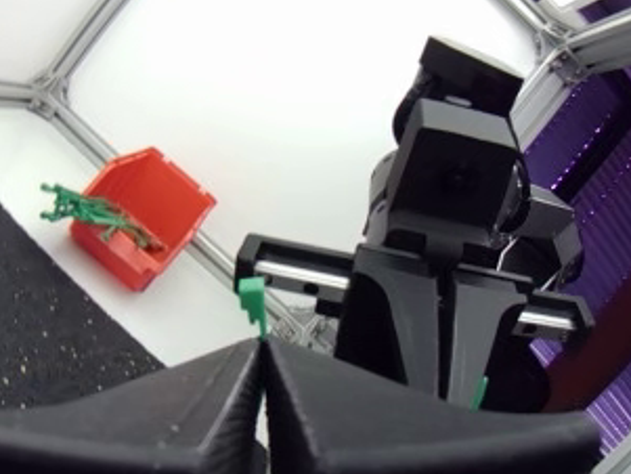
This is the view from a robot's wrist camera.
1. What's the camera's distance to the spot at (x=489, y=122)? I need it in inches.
7.3 inches
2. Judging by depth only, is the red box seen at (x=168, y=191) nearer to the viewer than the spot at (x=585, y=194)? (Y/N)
Y
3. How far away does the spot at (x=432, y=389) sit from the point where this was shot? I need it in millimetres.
145 millimetres
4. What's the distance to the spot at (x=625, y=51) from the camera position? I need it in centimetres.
59.7 centimetres
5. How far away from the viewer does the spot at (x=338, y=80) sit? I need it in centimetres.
82.8 centimetres
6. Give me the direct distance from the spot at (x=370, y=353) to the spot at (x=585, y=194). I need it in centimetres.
277.6 centimetres
